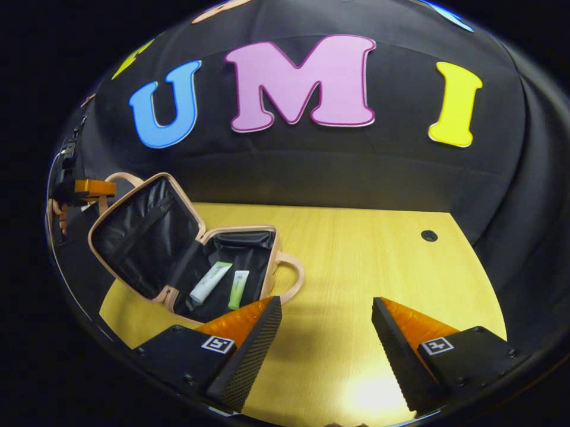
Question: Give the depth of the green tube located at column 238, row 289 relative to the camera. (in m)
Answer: Estimated at 0.398 m.

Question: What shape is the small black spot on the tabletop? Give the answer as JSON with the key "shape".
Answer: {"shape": "round"}

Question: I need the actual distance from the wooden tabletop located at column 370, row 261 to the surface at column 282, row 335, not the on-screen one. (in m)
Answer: Roughly 0.292 m in a straight line.

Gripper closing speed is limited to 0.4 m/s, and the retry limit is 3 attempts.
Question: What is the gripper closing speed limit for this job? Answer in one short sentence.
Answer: The gripper closing speed is limited to 0.4 m/s.

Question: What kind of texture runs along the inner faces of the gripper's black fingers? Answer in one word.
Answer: Ridged

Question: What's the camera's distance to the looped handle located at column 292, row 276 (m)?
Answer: It's roughly 0.427 m from the lens.

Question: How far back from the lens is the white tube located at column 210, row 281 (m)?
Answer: It's 0.413 m away.

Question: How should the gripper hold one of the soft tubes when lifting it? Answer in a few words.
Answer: Gently, without squeezing it

